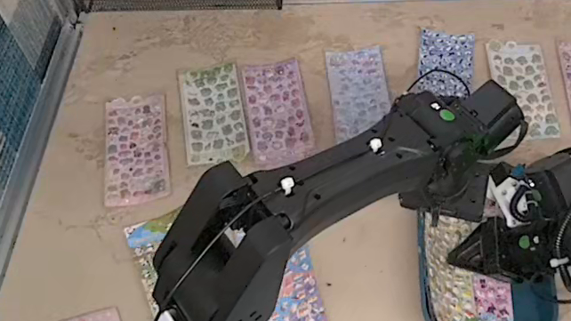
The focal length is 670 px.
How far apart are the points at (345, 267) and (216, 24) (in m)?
0.50
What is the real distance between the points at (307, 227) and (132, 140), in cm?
60.9
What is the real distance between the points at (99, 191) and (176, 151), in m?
0.12
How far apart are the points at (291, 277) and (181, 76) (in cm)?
40.1
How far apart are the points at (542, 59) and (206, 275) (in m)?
0.75
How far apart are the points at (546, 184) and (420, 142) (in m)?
0.23
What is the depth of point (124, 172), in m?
1.01
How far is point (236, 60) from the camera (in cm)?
113.9
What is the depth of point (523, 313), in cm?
85.6
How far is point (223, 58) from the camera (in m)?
1.15
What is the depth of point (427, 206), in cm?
79.8
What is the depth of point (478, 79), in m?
1.11
